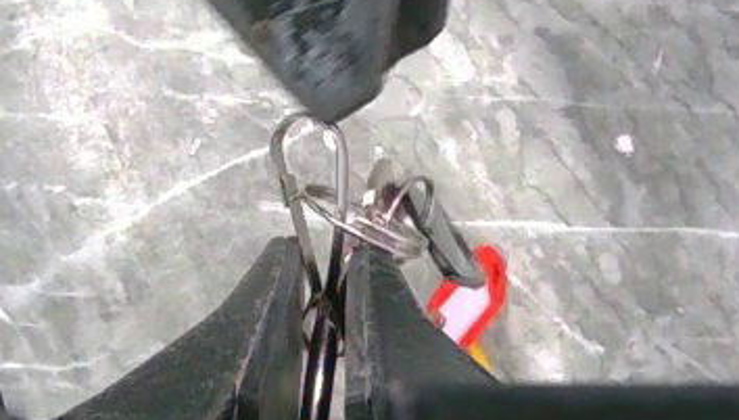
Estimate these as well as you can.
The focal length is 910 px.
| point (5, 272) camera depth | 12.1 inches |
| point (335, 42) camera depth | 4.8 inches |
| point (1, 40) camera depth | 12.2 inches |
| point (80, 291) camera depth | 12.0 inches |
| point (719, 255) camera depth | 11.4 inches |
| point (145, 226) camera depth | 12.0 inches |
